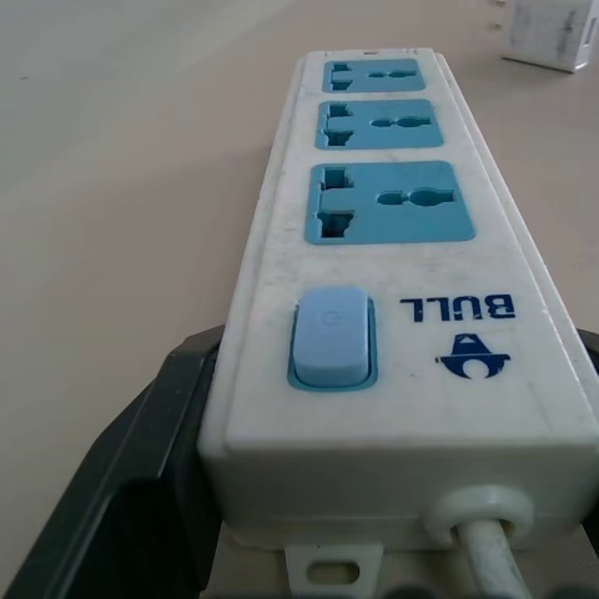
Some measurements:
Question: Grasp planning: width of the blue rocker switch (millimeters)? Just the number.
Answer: 11

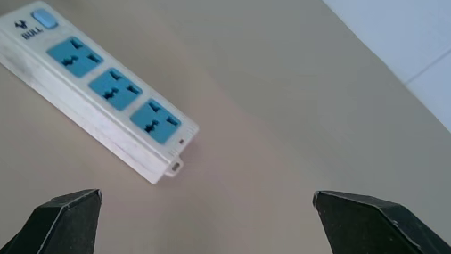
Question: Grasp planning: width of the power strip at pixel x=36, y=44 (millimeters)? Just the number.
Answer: 62

